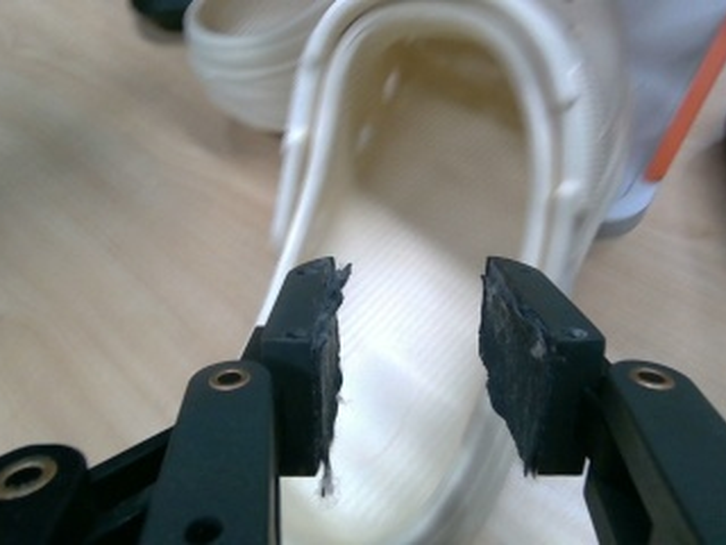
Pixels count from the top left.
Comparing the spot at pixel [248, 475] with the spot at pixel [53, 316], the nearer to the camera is the spot at pixel [248, 475].
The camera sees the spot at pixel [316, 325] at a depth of 78 mm.
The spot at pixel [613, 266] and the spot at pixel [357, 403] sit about 117 mm from each other.
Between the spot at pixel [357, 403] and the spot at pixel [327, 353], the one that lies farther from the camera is the spot at pixel [357, 403].
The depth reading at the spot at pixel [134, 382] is 207 mm.
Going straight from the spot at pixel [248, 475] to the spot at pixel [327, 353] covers 27 mm.
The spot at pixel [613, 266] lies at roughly 199 mm from the camera.
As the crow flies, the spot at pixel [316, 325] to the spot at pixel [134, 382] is 161 mm.
